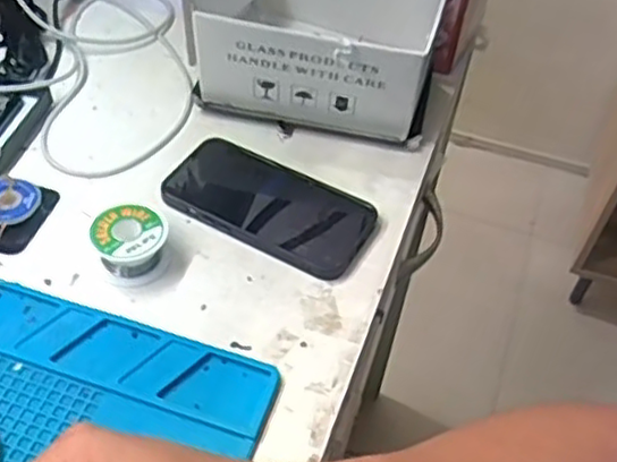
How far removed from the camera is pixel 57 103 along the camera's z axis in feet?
2.059

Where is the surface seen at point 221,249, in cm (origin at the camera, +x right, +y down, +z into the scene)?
(-6.1, 1.3, 53.3)

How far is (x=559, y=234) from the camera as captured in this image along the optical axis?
63.34 inches

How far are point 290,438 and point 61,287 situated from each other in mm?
186

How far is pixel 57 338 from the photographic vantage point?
1.535 feet

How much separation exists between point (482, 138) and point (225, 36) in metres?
1.275

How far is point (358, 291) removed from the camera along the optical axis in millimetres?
520

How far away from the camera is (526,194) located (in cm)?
168.7

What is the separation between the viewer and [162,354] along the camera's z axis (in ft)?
1.531

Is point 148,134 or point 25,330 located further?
point 148,134

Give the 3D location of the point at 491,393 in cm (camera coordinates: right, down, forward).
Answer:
(35.2, 31.6, 150.5)

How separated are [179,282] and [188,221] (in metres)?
0.058

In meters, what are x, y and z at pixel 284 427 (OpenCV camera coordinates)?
(-0.015, 0.116, 0.447)

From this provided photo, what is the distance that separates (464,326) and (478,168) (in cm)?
36.6

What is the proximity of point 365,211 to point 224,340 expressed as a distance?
14.7 centimetres

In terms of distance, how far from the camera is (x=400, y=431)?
1285 mm

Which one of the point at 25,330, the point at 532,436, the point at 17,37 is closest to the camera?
the point at 532,436

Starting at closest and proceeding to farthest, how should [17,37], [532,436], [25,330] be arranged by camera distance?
1. [532,436]
2. [25,330]
3. [17,37]

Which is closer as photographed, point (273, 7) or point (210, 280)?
point (210, 280)

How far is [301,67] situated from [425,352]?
1049 mm

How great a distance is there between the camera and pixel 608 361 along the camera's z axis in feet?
4.748

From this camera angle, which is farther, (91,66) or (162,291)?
(91,66)

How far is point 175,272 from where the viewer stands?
1.710 ft
